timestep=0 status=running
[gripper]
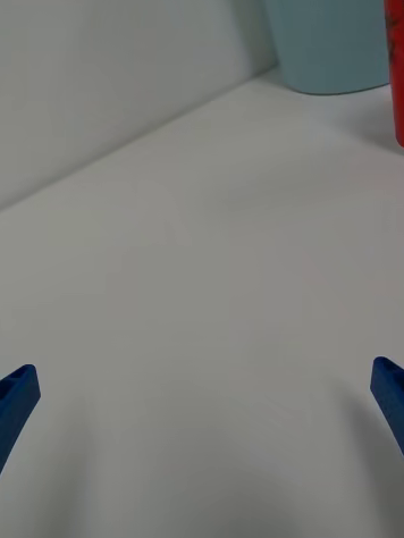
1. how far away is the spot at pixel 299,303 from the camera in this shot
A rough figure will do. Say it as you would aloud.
two hundred eleven millimetres
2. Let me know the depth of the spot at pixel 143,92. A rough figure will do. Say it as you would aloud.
four hundred thirty millimetres
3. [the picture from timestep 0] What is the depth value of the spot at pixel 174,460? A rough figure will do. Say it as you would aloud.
one hundred seventy-four millimetres
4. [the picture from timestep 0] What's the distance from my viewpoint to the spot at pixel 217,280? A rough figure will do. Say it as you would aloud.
two hundred forty-eight millimetres
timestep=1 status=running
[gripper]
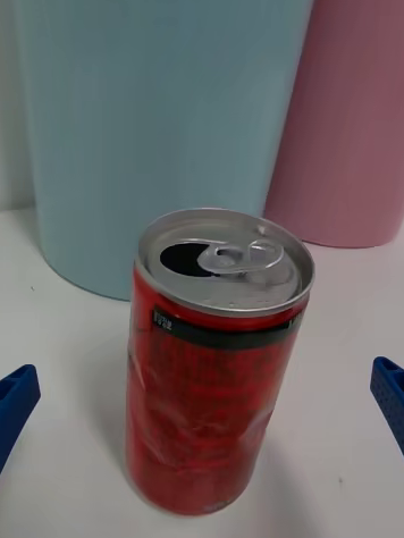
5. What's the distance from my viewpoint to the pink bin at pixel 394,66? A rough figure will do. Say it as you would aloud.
two hundred sixty-six millimetres
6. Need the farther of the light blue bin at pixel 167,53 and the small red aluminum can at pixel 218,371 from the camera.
the light blue bin
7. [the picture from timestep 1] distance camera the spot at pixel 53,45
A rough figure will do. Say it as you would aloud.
one hundred ninety-six millimetres
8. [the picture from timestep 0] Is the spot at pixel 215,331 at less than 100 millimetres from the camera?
nope
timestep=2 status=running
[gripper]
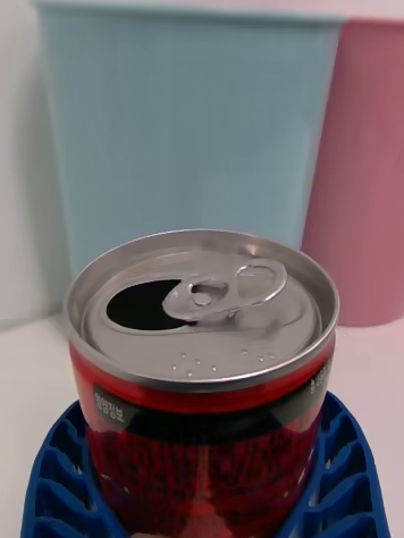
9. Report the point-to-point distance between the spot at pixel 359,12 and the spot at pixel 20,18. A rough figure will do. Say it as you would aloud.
three hundred thirteen millimetres
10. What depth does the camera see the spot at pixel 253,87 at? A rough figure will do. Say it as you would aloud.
one hundred eighty-six millimetres
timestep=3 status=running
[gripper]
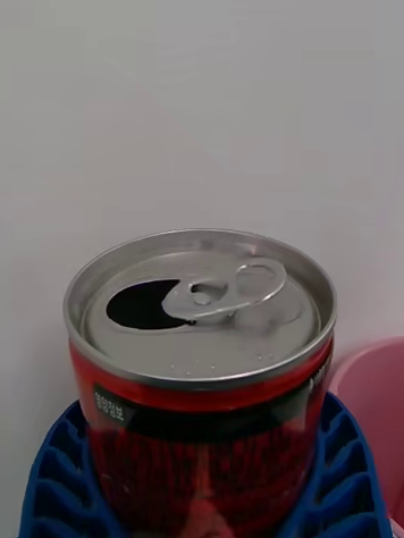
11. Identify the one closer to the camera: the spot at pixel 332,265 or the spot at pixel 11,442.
the spot at pixel 11,442
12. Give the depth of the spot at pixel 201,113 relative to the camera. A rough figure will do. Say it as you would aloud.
one hundred fifty-eight millimetres
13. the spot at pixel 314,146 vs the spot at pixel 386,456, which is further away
the spot at pixel 386,456
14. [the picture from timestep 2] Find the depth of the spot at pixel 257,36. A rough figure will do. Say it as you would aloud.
one hundred seventy-four millimetres
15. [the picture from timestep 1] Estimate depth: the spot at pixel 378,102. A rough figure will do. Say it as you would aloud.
two hundred seventy-nine millimetres
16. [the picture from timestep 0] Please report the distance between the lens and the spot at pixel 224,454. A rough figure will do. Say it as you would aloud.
one hundred sixty-eight millimetres
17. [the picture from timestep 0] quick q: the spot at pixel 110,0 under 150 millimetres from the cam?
nope
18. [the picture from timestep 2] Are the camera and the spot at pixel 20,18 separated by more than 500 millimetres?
nope
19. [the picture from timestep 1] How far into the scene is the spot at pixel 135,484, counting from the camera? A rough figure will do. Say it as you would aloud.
one hundred seventy-five millimetres
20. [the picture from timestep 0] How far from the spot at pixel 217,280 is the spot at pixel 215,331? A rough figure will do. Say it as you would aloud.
thirty-eight millimetres
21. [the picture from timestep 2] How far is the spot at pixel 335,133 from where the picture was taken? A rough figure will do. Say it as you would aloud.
two hundred ninety-two millimetres
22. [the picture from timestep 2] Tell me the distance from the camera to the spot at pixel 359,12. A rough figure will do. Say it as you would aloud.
four hundred eight millimetres
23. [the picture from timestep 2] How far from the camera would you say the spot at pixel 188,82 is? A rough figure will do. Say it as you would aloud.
one hundred eighty millimetres
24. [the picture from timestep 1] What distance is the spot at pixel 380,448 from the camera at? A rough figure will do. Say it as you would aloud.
one hundred ninety-six millimetres
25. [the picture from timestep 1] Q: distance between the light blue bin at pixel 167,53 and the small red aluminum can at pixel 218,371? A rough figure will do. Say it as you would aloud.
one hundred thirty-seven millimetres
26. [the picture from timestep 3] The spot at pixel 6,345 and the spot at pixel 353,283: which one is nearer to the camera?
the spot at pixel 6,345
